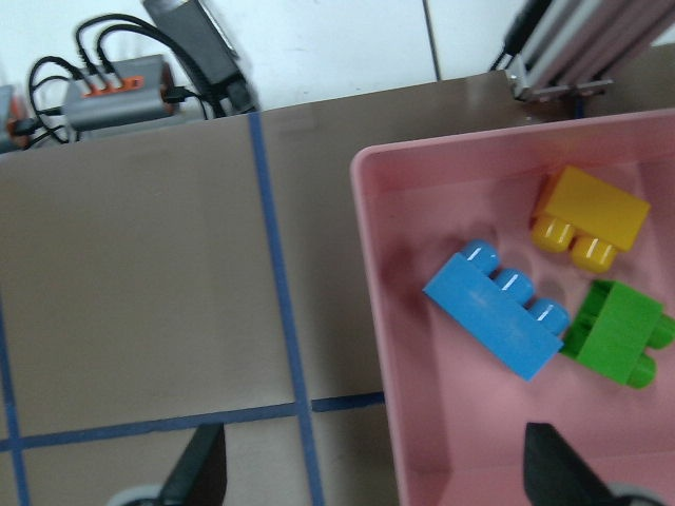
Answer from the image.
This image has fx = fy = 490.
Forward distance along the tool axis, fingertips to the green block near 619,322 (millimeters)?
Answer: Around 180 millimeters forward.
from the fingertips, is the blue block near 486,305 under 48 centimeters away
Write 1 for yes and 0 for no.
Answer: 1
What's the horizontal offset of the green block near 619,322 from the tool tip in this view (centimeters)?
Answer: Close to 18.0 centimeters right.
